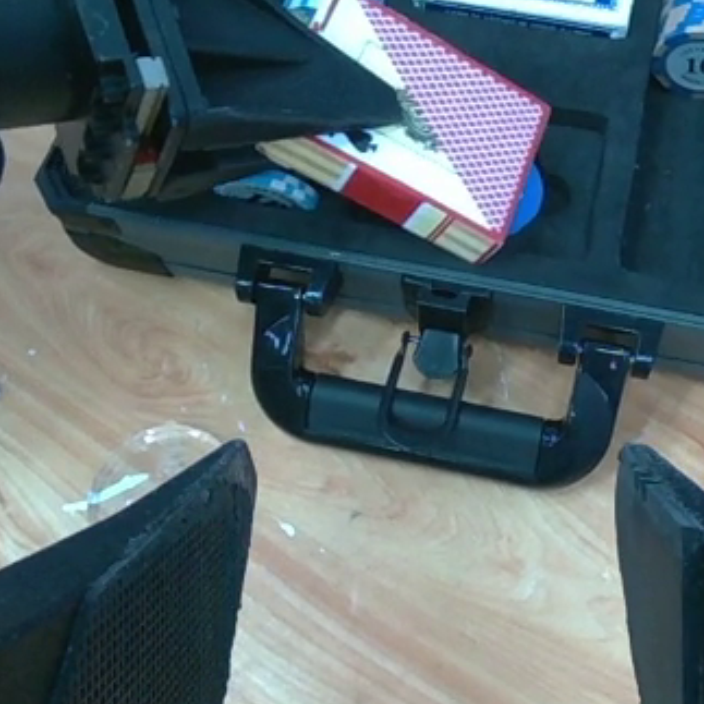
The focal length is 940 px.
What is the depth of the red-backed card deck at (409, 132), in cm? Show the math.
Actual span ~ 6.7 cm
Edges: (371, 209), (453, 46)
Apparent span = sqrt((453 - 371)**2 + (209 - 46)**2) = 182 px
Distance = focal length * actual span / apparent span = 940 * 6.7 / 182 = 34.6 cm
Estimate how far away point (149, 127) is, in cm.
27.2
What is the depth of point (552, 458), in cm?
34.6
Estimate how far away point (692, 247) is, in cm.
37.1
